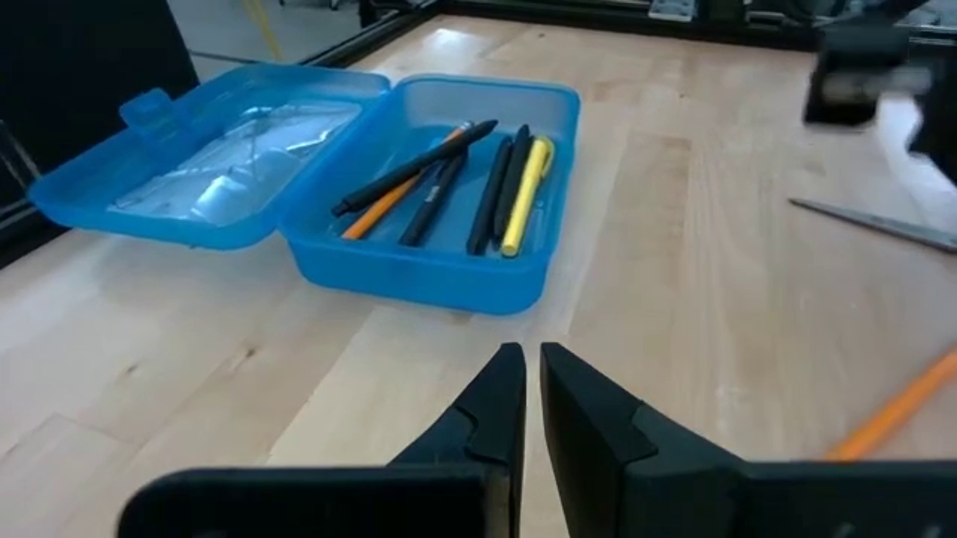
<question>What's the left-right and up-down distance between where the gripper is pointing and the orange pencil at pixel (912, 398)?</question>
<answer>0.165 m right, 0.059 m down</answer>
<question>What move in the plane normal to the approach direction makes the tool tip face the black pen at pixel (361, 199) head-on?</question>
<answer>0.081 m left, 0.000 m up</answer>
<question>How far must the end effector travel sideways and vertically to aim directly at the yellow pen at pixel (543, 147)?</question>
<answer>0.030 m right, 0.024 m up</answer>
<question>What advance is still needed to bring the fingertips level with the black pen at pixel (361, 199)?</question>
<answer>roughly 0.180 m</answer>
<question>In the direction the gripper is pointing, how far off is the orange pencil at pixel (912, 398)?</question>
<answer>roughly 0.070 m</answer>
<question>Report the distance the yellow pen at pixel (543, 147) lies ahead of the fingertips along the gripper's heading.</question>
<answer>roughly 0.237 m</answer>
